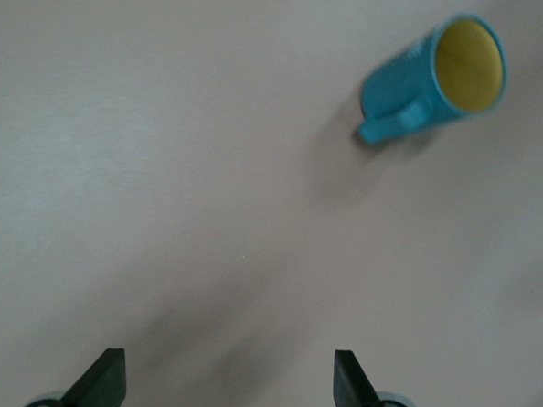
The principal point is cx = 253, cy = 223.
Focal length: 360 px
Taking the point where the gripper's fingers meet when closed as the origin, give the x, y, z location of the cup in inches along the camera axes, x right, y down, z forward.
(7.4, -7.6, 6.0)
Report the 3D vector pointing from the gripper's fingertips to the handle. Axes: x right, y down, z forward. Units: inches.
(5.3, -5.7, 4.6)
